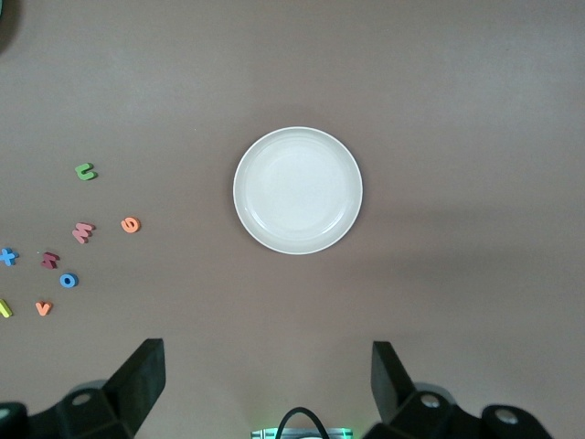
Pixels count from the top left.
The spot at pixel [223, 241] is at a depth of 0.586 m.
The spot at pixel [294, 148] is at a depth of 0.546 m.
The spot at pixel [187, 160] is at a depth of 0.555 m.
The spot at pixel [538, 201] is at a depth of 0.569 m.
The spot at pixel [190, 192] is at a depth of 0.567 m.
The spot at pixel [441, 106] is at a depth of 0.536 m.
